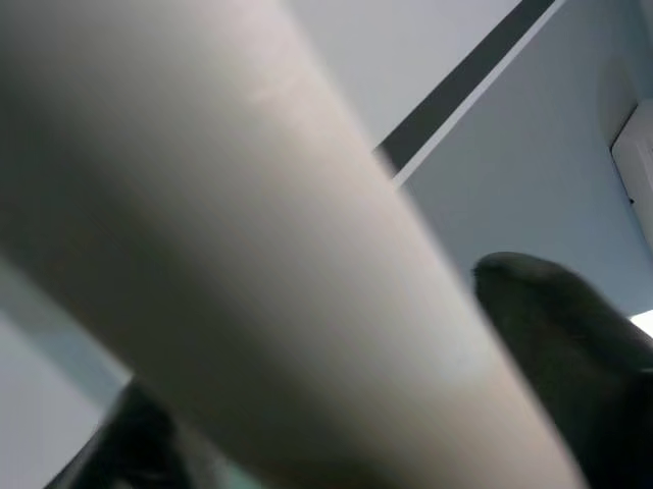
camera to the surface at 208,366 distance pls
61 mm

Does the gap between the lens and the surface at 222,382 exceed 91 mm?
No

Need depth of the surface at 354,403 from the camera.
61 mm

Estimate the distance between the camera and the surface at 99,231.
58 mm

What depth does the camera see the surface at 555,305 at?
68 mm

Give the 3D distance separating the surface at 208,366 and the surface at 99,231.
25 mm

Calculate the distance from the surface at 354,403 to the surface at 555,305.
37 mm

